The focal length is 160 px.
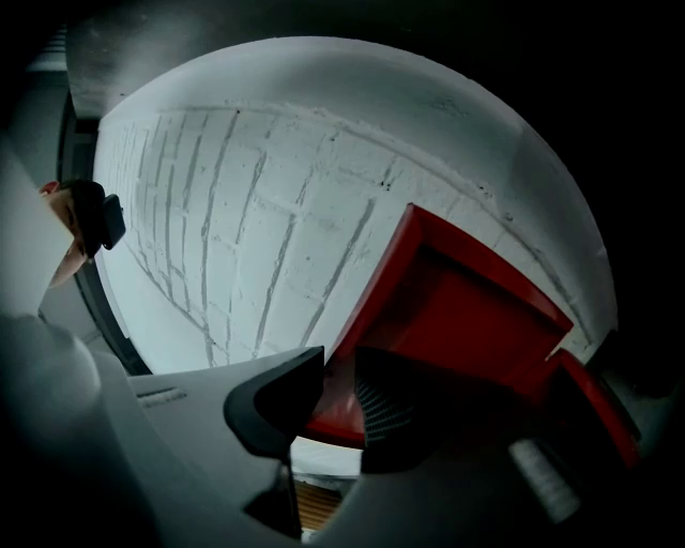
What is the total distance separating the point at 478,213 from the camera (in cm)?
10.2

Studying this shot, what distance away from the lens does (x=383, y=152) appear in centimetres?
10.6

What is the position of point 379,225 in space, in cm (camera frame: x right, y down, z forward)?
(2.9, -3.5, 12.6)

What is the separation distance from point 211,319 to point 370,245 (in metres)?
0.291

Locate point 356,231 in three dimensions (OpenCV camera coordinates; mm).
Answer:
(11, -30, 132)

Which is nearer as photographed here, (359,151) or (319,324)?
(359,151)

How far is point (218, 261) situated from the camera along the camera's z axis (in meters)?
0.186

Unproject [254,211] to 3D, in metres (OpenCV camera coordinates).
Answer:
(-0.091, -0.058, 0.149)

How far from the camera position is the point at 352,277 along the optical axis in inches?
5.78

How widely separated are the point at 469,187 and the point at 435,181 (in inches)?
1.11

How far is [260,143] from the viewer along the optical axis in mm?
124

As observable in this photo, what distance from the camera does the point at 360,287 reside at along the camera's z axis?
14.8 centimetres

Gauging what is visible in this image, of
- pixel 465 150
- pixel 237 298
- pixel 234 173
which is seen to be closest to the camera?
pixel 465 150

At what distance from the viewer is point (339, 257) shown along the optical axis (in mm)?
143

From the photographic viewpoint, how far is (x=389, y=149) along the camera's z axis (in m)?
0.104

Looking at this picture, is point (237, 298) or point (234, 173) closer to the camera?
point (234, 173)

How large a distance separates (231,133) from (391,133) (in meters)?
0.168

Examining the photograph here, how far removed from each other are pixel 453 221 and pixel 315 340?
187mm

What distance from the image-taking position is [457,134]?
0.084 meters

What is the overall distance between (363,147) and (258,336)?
0.255 meters

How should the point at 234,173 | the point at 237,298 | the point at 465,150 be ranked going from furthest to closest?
the point at 237,298 → the point at 234,173 → the point at 465,150

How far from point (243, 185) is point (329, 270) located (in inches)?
4.99

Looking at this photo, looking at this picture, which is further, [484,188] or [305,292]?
[305,292]
